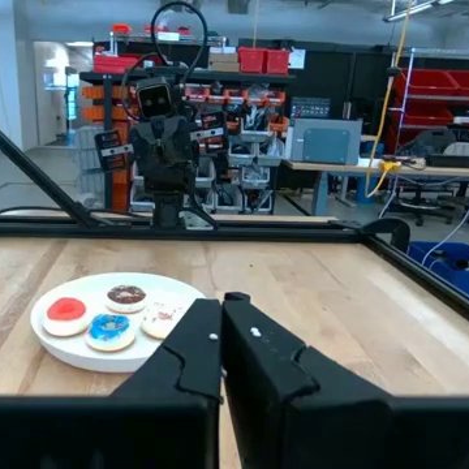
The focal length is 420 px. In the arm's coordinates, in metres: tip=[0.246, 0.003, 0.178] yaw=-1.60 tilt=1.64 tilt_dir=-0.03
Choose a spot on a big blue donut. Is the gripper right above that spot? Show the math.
Big blue donut: pixel (111, 325)
Where the gripper would land: below the image
Error right in the image: about -0.077 m
Error up in the image: about 0.290 m
Image right, in the arm's axes = (cos(yaw), sin(yaw)) = (cos(-1.60), sin(-1.60)) = (-0.029, -1.000)
Image up, in the arm's axes = (-sin(yaw), cos(yaw)) = (1.000, -0.029)
Move = error right * image right + error up * image up = -0.077 * (-0.029, -1.000) + 0.290 * (1.000, -0.029) = (0.292, 0.069) m
Target = tip + move = (0.246, 0.003) + (0.292, 0.069) = (0.538, 0.072) m
Distance to move = sqrt(0.292^2 + 0.069^2) = 0.300 m
Lined up (within 0.02 m)? 0.300 >= 0.02, so no
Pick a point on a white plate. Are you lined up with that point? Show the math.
White plate: pixel (87, 288)
Where the gripper would land: below the image
Error right in the image: about -0.120 m
Error up in the image: about 0.378 m
Image right, in the arm's axes = (cos(yaw), sin(yaw)) = (cos(-1.60), sin(-1.60)) = (-0.029, -1.000)
Image up, in the arm's axes = (-sin(yaw), cos(yaw)) = (1.000, -0.029)
Move = error right * image right + error up * image up = -0.120 * (-0.029, -1.000) + 0.378 * (1.000, -0.029) = (0.381, 0.109) m
Target = tip + move = (0.246, 0.003) + (0.381, 0.109) = (0.627, 0.112) m
Distance to move = sqrt(0.381^2 + 0.109^2) = 0.396 m
Lined up (within 0.02 m)? 0.396 >= 0.02, so no
